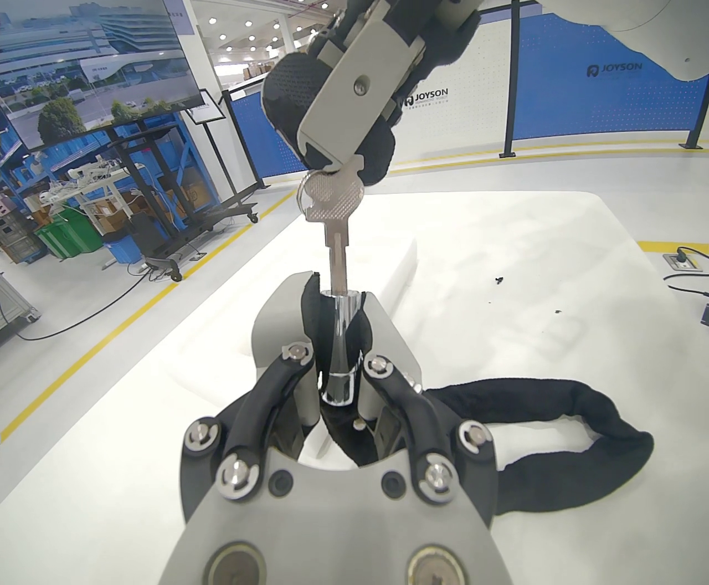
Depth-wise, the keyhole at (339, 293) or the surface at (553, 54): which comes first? keyhole at (339, 293)
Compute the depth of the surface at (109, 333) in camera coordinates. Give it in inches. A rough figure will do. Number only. 63
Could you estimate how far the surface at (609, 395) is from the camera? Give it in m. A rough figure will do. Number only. 0.20
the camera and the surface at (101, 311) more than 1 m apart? Yes.
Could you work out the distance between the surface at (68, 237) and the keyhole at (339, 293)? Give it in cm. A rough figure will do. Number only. 482
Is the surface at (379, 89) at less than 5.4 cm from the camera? No.
